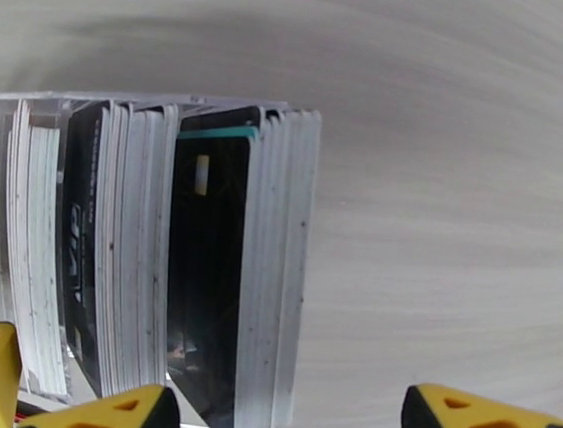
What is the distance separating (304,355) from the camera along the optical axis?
19.0 cm

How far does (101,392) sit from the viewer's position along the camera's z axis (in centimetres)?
10.2

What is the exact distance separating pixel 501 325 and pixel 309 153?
18.8 cm

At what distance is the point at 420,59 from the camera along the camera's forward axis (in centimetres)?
18.4

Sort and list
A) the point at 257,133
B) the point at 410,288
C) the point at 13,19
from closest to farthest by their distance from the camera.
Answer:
the point at 257,133 → the point at 13,19 → the point at 410,288

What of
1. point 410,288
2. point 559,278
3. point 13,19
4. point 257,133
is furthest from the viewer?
point 559,278

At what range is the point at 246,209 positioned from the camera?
0.302ft

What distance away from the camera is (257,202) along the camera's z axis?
0.093 m

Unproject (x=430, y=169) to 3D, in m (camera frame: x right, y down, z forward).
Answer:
(0.071, -0.021, 0.192)

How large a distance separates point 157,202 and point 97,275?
25mm

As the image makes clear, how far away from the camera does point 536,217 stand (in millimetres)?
212

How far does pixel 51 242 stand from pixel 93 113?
0.038 meters

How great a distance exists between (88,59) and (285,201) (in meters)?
0.117

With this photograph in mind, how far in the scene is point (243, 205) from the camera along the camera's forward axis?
9.2 cm

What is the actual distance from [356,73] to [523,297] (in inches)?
6.44

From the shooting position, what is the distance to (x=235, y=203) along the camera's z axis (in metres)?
0.094

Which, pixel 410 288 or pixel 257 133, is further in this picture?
pixel 410 288

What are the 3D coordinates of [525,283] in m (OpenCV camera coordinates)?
(0.144, 0.042, 0.216)

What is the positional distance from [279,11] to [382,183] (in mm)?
90

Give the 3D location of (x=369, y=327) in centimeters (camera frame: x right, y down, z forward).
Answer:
(4.2, 5.5, 19.6)

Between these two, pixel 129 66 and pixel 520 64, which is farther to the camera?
pixel 520 64

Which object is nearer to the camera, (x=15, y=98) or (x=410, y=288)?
(x=15, y=98)

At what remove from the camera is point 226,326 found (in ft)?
0.324
